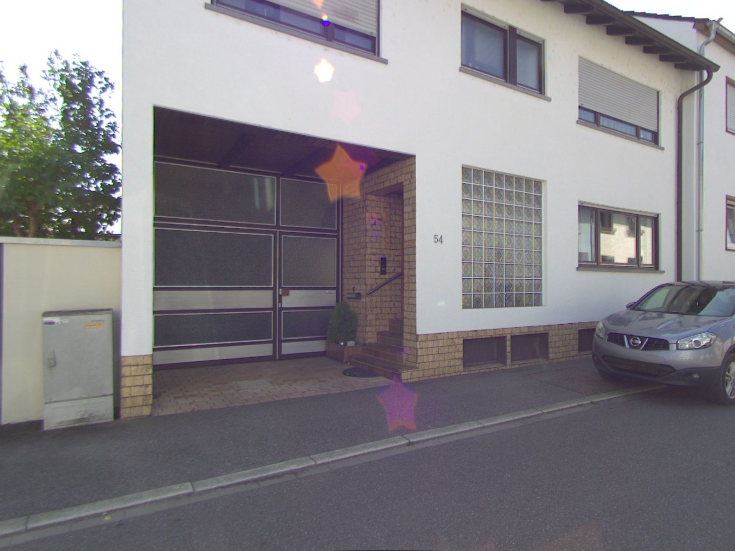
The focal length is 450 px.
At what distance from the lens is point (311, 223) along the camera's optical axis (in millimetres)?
8640

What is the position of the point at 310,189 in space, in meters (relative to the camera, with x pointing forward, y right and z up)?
(9.67, -1.21, 1.76)

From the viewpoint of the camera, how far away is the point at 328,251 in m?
9.04

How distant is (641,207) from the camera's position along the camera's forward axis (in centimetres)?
1003

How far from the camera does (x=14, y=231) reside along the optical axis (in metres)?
5.54

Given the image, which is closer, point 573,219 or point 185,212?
point 185,212

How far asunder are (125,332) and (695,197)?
475 inches

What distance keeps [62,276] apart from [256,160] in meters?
3.74

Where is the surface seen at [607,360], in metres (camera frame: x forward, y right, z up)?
(6.38, 3.47, -1.18)

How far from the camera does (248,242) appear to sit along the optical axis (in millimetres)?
8057

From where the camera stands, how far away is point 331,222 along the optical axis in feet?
29.1

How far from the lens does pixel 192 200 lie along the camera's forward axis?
7621 millimetres

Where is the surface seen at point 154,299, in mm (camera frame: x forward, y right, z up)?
(7242, -3329, -356)

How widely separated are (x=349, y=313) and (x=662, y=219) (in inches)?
309

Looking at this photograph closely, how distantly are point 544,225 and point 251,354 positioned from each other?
5.80 meters

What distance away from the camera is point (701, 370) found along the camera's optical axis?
18.5 ft

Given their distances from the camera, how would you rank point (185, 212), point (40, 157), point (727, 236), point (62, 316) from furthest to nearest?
point (727, 236) → point (185, 212) → point (40, 157) → point (62, 316)

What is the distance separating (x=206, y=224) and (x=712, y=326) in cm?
760

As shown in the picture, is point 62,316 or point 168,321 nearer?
point 62,316

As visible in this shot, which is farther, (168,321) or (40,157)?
(168,321)

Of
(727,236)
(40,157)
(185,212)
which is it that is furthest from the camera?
(727,236)

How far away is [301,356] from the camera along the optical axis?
334 inches

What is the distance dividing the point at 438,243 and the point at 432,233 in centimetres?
19
